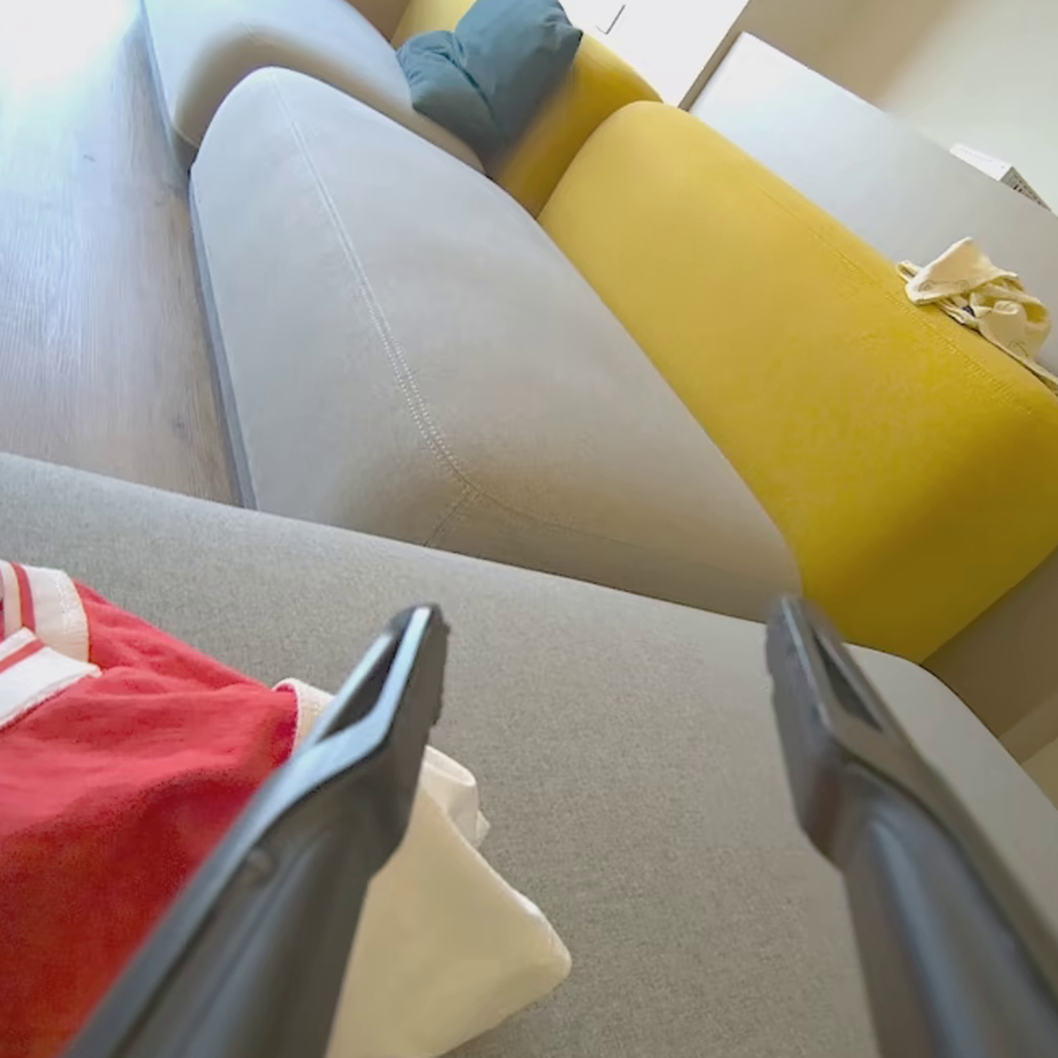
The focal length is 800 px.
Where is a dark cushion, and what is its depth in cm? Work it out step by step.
Pixel: (489, 65)
Edges: (427, 116), (567, 17)
Size in the image = √((567 − 427)² + (116 − 17)²) = 171 px
Actual size ≈ 32.2 cm
Depth = focal length × actual size / size in the image = 800 × 32.2 / 171 = 150.6 cm
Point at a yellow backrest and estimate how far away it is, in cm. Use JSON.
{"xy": [913, 458], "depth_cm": 90.1}
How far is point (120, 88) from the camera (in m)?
1.610
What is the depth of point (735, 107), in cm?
163.4
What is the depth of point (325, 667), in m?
0.360
